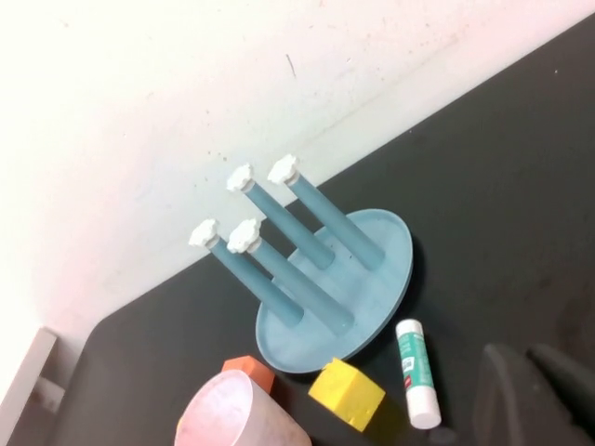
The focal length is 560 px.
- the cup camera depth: 404 millimetres
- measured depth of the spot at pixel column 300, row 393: 450 millimetres
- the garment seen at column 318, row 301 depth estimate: Not found
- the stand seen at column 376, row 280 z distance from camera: 466 millimetres
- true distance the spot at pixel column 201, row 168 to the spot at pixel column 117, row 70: 138 millimetres
